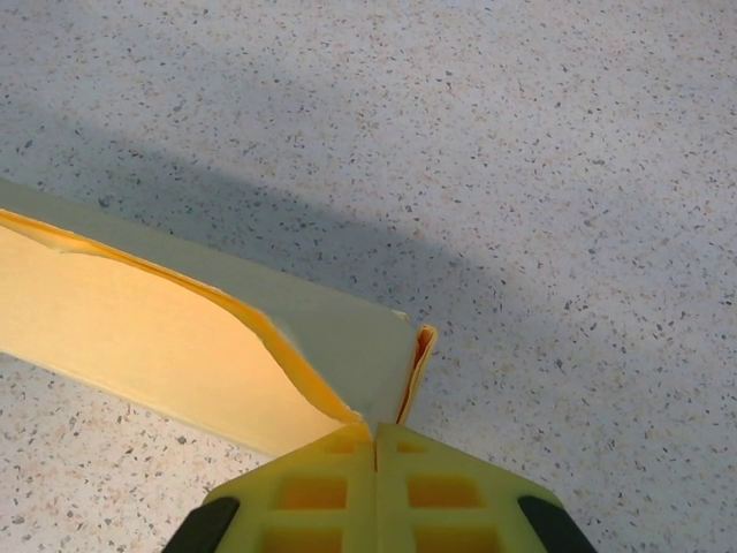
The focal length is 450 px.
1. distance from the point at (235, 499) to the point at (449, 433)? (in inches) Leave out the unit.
6.3
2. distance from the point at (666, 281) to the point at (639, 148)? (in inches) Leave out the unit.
3.5
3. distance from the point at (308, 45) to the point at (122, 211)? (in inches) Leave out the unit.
6.2
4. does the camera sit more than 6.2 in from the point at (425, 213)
Yes
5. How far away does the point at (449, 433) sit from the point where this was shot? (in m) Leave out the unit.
0.207
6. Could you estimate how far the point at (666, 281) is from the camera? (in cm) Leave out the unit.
24.0
